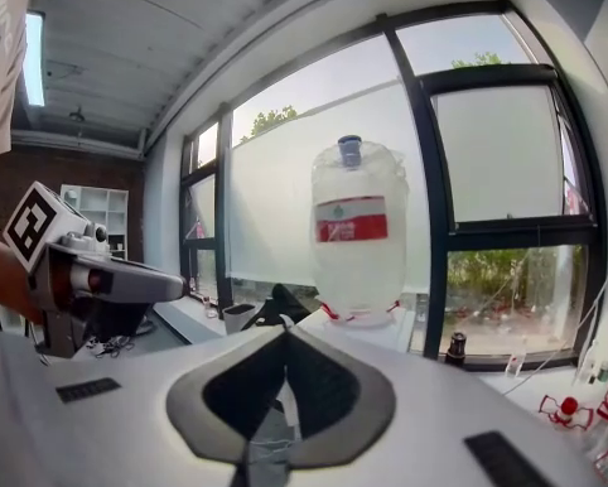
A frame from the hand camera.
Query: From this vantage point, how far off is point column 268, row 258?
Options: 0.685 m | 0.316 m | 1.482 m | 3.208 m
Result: 1.482 m
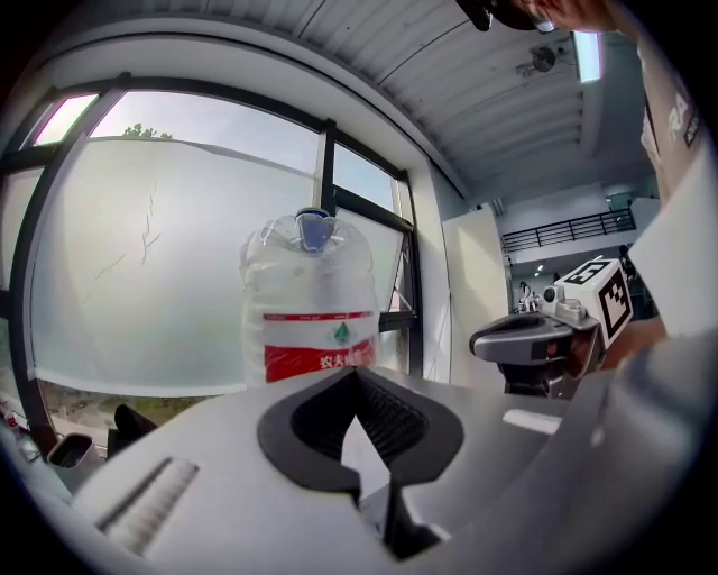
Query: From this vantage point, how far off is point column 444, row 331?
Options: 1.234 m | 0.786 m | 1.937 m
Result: 1.234 m
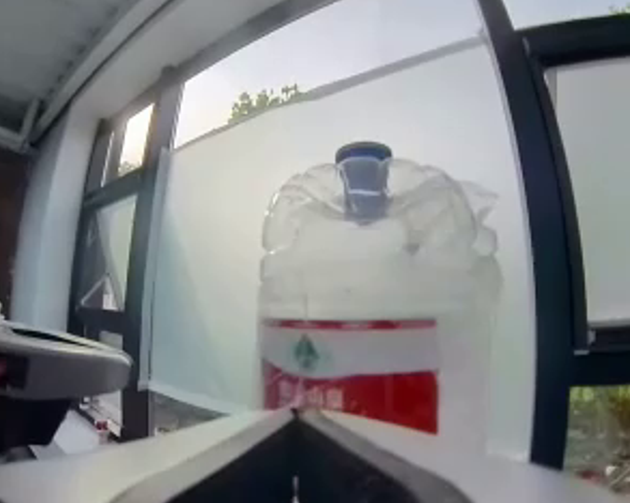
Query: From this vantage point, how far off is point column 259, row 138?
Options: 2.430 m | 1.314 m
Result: 1.314 m
